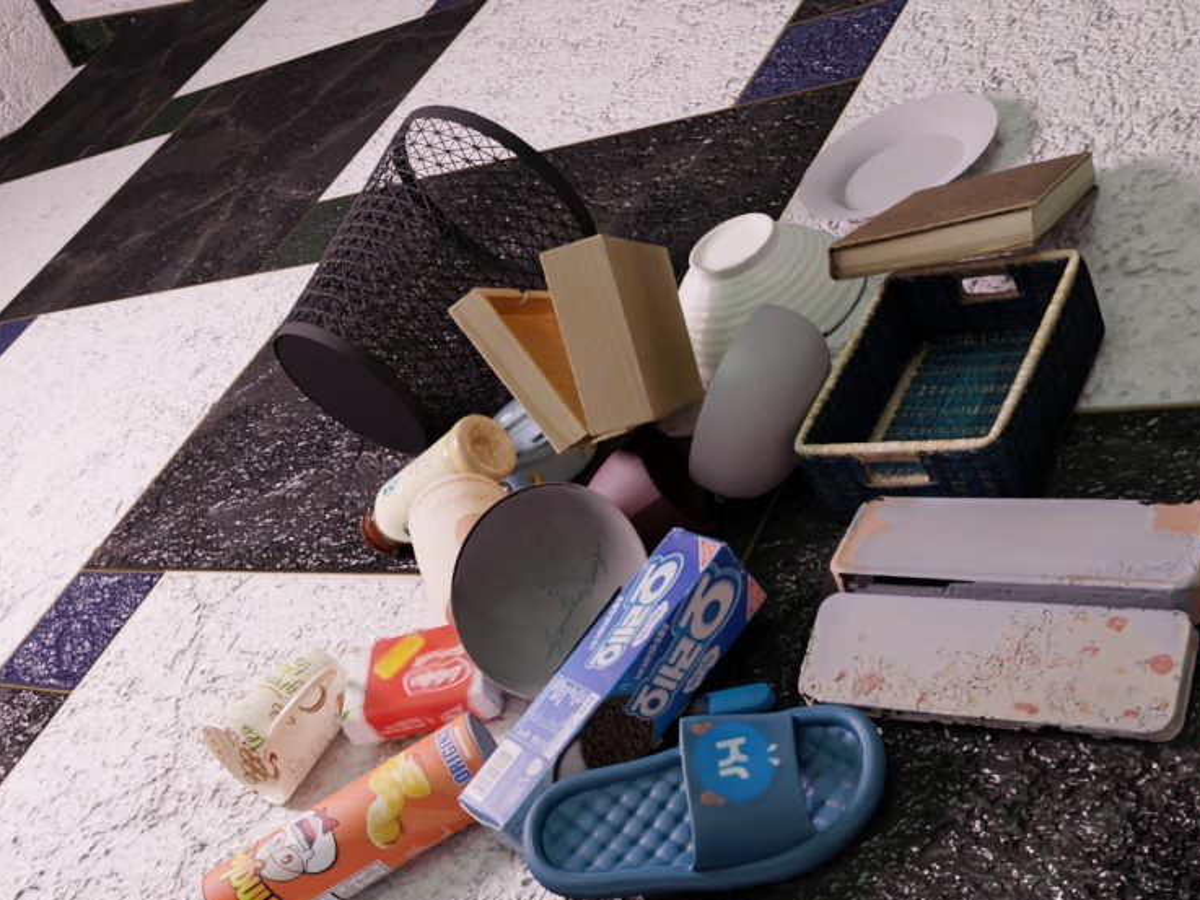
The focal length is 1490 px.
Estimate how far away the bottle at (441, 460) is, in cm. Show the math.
Edge pixels: (368, 546), (505, 429)
Physical span: about 14.4 cm
Span in pixels = sqrt((505 - 368)^2 + (546 - 429)^2) = 180 px
Depth = focal length * physical span / span in pixels = 1490 * 14.4 / 180 = 119.2 cm
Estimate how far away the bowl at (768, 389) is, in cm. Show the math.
Edge pixels: (793, 311), (725, 497)
Physical span: about 13.7 cm
Span in pixels = sqrt((793 - 725)^2 + (497 - 311)^2) = 198 px
Depth = focal length * physical span / span in pixels = 1490 * 13.7 / 198 = 103.1 cm
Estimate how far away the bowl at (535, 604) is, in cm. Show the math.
Edge pixels: (604, 496), (472, 661)
Physical span: about 14.5 cm
Span in pixels = sqrt((604 - 472)^2 + (661 - 496)^2) = 211 px
Depth = focal length * physical span / span in pixels = 1490 * 14.5 / 211 = 102.4 cm
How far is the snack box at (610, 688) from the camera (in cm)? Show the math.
Edge pixels: (730, 549), (504, 837)
Physical span: about 22.7 cm
Span in pixels = sqrt((730 - 504)^2 + (837 - 549)^2) = 366 px
Depth = focal length * physical span / span in pixels = 1490 * 22.7 / 366 = 92.4 cm
